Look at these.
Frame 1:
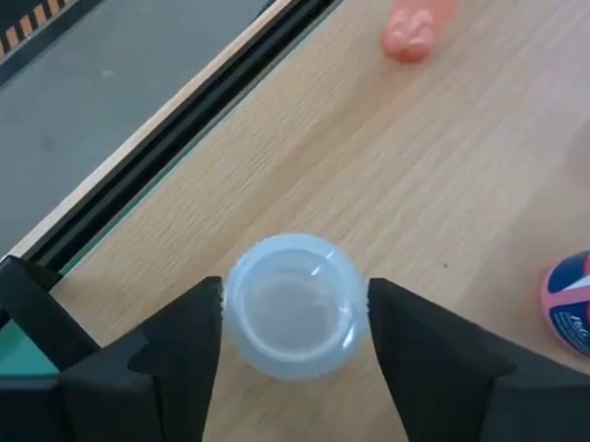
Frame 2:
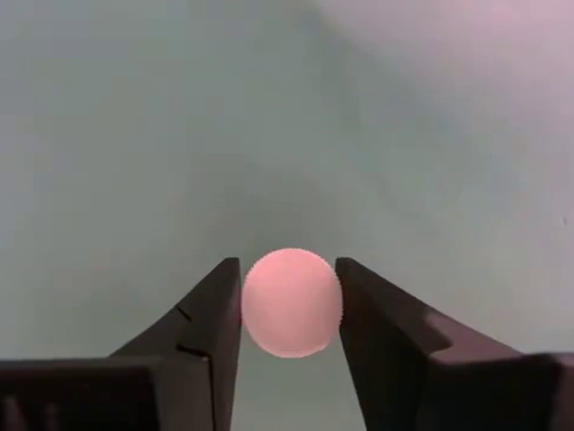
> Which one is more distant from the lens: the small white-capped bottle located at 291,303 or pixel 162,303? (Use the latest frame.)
pixel 162,303
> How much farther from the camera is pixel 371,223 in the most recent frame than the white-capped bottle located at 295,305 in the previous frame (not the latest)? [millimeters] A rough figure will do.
57 millimeters
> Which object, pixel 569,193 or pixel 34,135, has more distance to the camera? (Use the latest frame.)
pixel 569,193
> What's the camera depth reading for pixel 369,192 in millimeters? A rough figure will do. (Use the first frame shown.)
about 157 millimeters
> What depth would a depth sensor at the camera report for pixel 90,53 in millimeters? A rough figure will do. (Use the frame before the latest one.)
about 1320 millimeters
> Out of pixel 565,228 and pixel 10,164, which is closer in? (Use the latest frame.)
pixel 10,164
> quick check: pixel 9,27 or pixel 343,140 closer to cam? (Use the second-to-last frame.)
pixel 343,140
